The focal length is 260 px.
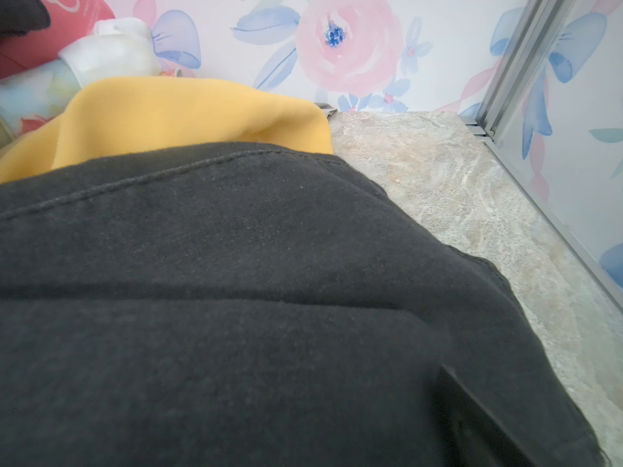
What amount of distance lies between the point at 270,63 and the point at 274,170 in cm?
32.1

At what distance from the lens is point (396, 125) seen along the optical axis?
36.4cm

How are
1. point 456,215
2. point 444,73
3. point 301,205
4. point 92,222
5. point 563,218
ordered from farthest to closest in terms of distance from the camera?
1. point 444,73
2. point 563,218
3. point 456,215
4. point 301,205
5. point 92,222

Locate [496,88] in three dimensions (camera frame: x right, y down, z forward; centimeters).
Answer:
(27.1, -20.0, 38.1)

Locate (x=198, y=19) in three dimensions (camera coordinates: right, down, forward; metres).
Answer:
(-0.143, -0.255, 0.333)

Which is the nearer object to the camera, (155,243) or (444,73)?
(155,243)

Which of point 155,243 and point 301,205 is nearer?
point 155,243

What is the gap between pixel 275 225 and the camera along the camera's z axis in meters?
0.105

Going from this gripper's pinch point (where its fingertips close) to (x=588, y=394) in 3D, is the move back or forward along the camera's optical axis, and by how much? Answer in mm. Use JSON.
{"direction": "forward", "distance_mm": 64}

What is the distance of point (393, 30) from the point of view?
1.136ft

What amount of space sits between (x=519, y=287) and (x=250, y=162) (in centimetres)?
22.1

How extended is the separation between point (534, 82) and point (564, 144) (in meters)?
0.100

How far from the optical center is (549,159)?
1.090 ft

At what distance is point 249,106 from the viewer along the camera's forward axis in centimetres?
14.7

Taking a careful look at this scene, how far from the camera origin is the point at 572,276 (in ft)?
0.695

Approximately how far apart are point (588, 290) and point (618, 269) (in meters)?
0.106

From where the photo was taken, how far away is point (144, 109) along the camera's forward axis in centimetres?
11.5

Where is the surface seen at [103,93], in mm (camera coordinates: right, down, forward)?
(-88, -56, 112)

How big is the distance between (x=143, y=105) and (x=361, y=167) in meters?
0.229

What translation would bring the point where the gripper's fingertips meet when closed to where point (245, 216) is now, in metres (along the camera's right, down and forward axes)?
(-0.026, -0.057, 0.010)

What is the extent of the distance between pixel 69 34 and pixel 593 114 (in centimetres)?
47.7

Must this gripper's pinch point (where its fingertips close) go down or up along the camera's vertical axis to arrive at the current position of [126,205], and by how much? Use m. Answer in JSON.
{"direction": "up", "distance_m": 0.059}

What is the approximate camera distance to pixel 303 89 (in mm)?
394

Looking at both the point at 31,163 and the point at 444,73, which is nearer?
the point at 31,163

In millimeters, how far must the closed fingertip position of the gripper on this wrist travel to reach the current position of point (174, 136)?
113

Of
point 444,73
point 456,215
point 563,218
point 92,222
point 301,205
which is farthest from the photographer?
point 444,73

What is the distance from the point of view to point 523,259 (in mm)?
222
